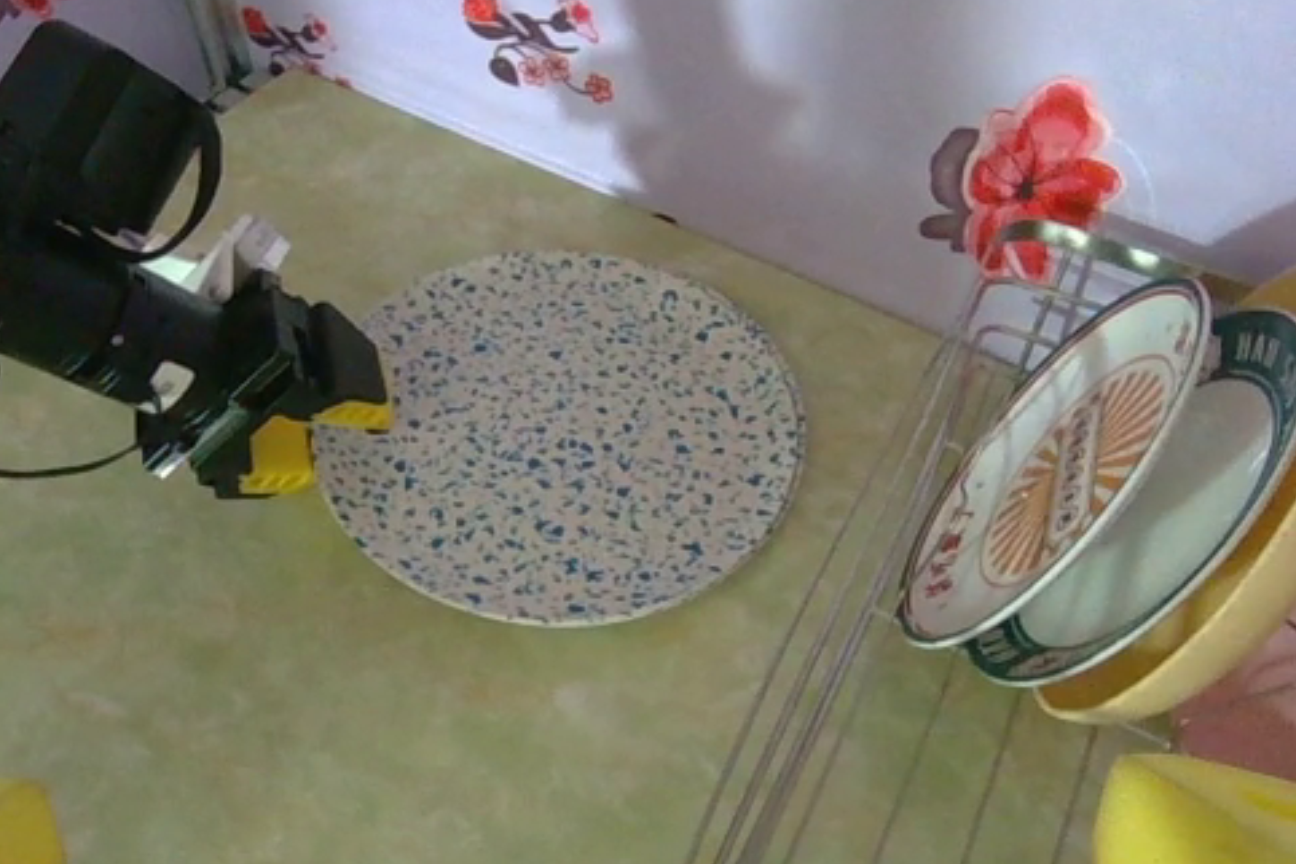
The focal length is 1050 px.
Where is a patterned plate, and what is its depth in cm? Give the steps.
Location: (1053, 473)
Endpoints: (919, 643), (1198, 286)
Span in the image = sqrt((1198 - 919)^2 + (643 - 286)^2) = 453 px
Physical span: about 17.4 cm
Depth = focal length * physical span / span in the image = 1050 * 17.4 / 453 = 40.3 cm
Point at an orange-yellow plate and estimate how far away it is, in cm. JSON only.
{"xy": [1243, 602], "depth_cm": 31.3}
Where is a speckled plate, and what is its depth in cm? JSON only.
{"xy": [588, 454], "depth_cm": 54.0}
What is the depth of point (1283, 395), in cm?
36.1
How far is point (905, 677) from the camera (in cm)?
47.4
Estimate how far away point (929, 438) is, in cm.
55.8
